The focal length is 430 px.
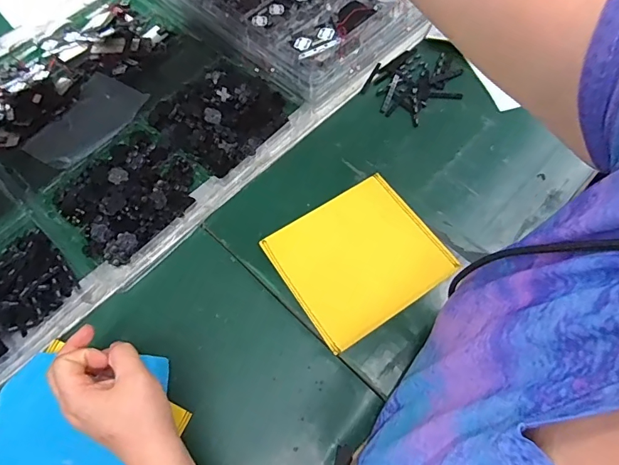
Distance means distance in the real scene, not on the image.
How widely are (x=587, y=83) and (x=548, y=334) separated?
13.1 cm

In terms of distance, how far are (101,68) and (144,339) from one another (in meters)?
0.394

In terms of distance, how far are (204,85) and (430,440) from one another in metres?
0.501

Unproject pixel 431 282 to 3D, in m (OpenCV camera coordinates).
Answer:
(0.134, 0.055, 0.468)

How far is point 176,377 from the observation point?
1.406 feet

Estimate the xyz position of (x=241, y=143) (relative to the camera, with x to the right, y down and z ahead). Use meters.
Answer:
(-0.087, -0.113, 0.541)

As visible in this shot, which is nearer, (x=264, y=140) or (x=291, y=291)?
(x=291, y=291)

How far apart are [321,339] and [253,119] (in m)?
0.297

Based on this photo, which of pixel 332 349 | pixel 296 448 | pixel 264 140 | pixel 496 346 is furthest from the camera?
pixel 264 140

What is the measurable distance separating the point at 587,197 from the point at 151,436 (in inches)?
13.76

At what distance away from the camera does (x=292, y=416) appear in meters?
0.410

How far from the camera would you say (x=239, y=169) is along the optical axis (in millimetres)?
537

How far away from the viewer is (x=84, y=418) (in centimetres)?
32.9

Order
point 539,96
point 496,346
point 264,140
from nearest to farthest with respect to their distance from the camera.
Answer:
point 539,96 < point 496,346 < point 264,140

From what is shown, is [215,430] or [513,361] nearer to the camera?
[513,361]

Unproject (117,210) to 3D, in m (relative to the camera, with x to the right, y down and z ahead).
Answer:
(-0.218, -0.025, 0.480)

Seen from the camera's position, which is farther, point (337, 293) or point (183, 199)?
point (183, 199)

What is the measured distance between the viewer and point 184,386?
1.392 feet

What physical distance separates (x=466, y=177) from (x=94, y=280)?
453 mm

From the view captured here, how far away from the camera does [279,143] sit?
0.552 m

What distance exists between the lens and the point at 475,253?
1.581 ft

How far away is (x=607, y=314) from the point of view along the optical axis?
0.214 m

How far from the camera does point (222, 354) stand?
0.440 metres
